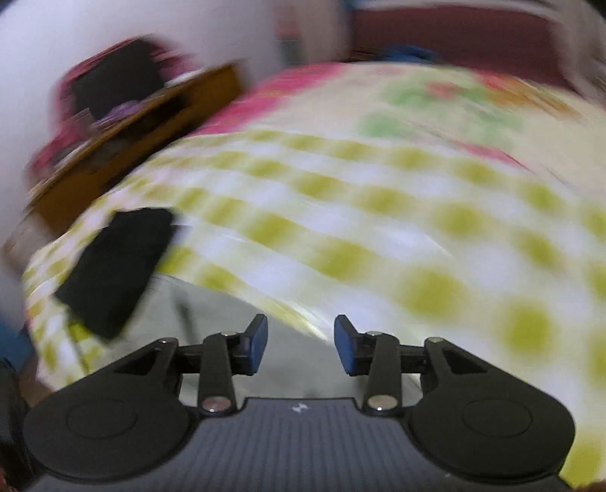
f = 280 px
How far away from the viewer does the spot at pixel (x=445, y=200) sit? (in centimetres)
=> 32.0 centimetres
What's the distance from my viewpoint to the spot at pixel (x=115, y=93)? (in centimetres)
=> 109.4 centimetres
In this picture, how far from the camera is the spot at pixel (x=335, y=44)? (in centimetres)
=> 165.4 centimetres
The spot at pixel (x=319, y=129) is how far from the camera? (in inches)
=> 21.6 inches
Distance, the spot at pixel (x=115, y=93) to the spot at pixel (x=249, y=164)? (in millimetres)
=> 1301 millimetres
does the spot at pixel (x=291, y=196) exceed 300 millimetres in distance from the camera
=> yep
